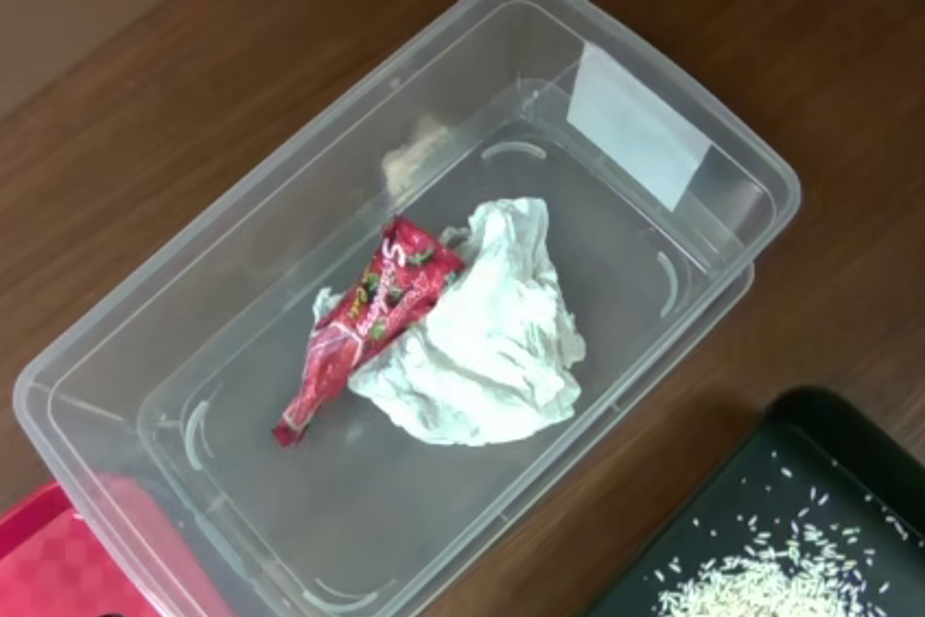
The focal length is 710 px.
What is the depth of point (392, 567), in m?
0.376
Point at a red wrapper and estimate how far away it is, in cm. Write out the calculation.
Location: (410, 272)
Endpoints: (280, 440), (432, 237)
Size in the image = √((432 − 280)² + (440 − 237)²) = 254 px
Real size ≈ 13.6 cm
Depth = focal length × real size ÷ size in the image = 710 × 13.6 ÷ 254 = 38.0 cm
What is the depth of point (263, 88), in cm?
46.1
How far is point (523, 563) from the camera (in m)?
0.377
